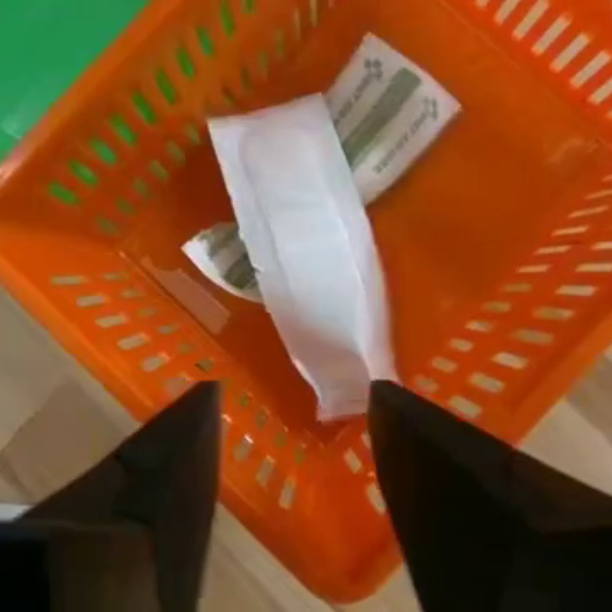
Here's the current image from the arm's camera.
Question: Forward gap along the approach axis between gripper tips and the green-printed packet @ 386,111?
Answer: Estimated 0.074 meters.

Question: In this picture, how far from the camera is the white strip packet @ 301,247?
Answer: Roughly 0.144 meters.

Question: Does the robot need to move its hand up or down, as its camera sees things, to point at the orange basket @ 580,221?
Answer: Up, in the image.

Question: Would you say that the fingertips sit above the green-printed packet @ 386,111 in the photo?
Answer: No.

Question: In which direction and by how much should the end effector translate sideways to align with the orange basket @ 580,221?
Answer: It's 0.079 meters right.

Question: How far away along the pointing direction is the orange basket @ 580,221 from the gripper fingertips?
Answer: Approximately 0.051 meters.

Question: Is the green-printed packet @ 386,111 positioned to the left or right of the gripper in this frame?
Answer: Right, as far as I can tell.

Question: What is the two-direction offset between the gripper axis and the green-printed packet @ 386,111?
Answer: Move the gripper 0.029 meters right and 0.053 meters up.

